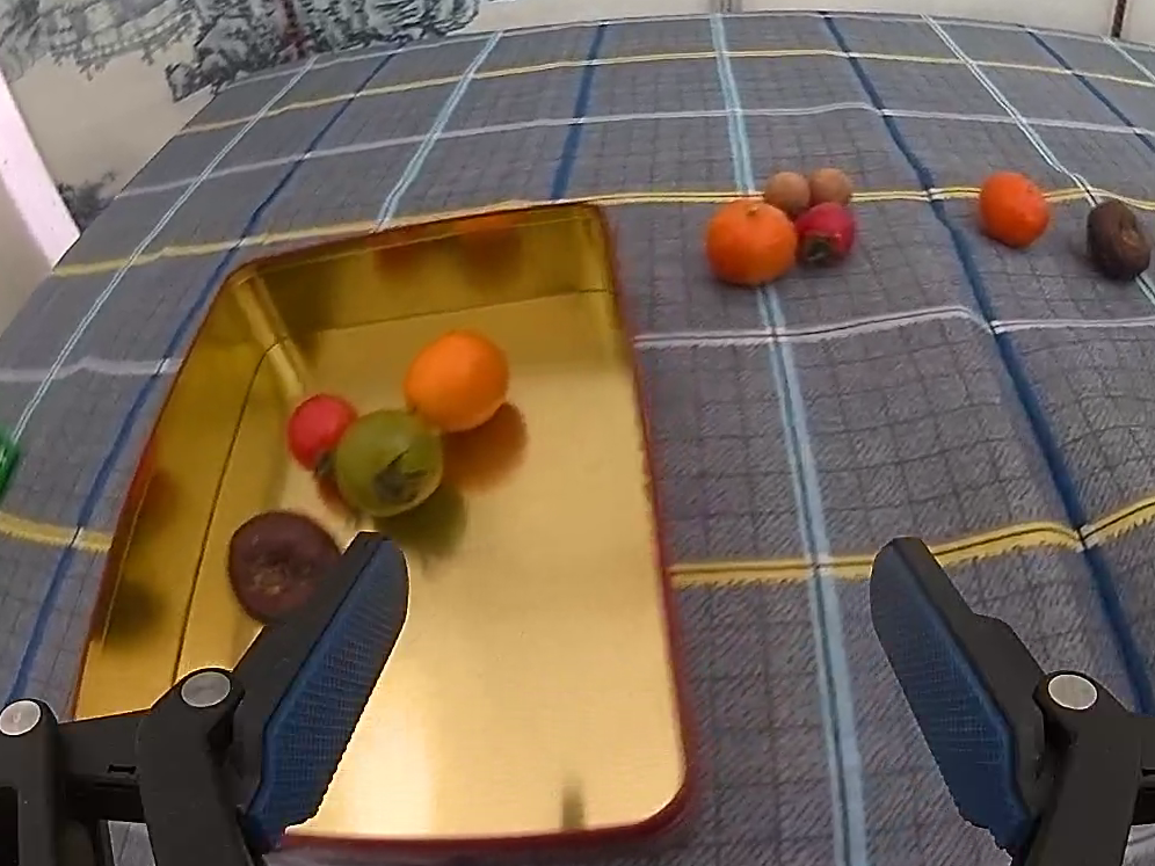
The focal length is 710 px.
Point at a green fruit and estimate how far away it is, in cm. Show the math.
Position in the image: (387, 461)
Edge pixels: (358, 417), (416, 507)
Span in the image = √((416 − 358)² + (507 − 417)²) = 107 px
Real span ≈ 3.7 cm
Distance = focal length × real span / span in the image = 710 × 3.7 / 107 = 24.6 cm
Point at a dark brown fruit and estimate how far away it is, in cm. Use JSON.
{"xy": [1118, 239], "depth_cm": 29.2}
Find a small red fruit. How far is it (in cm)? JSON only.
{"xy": [318, 427], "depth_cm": 24.4}
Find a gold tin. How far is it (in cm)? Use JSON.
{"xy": [542, 714], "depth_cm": 19.0}
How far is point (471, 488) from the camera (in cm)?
25.2
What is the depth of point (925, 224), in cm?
34.4
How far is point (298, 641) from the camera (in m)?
0.08
